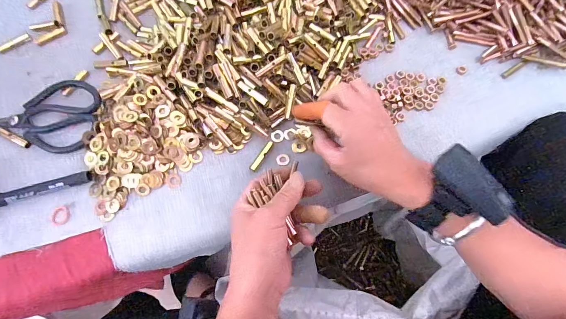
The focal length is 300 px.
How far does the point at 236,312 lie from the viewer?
25.4 centimetres

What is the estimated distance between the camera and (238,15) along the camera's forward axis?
1.374ft

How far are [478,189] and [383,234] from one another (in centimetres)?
37.2

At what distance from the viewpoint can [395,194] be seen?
0.298m

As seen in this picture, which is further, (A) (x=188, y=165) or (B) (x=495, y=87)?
(B) (x=495, y=87)

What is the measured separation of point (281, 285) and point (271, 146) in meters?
0.165

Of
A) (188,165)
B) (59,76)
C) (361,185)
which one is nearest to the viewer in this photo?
(361,185)

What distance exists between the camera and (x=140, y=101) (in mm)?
367

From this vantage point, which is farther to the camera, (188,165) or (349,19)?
(349,19)

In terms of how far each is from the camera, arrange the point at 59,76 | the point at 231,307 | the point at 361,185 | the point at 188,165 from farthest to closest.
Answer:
the point at 59,76
the point at 188,165
the point at 361,185
the point at 231,307

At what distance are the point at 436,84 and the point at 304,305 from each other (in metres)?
0.331

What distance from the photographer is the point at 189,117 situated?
14.23 inches

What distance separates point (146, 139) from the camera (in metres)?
0.353

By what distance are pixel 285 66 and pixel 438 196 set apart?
0.776 ft

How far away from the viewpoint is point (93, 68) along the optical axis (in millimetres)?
400

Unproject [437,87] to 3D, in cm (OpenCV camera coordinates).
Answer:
(20.6, -9.6, 40.5)

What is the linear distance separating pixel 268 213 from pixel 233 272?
0.062 m

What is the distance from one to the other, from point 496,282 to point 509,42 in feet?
1.043

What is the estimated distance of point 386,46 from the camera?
0.428 metres

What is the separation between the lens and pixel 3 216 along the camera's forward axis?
337 mm

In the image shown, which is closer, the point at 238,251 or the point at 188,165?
the point at 238,251

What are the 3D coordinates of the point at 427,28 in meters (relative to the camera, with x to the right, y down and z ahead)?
(0.207, -0.187, 0.433)

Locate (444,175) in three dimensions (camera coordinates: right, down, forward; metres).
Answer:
(0.141, 0.014, 0.265)
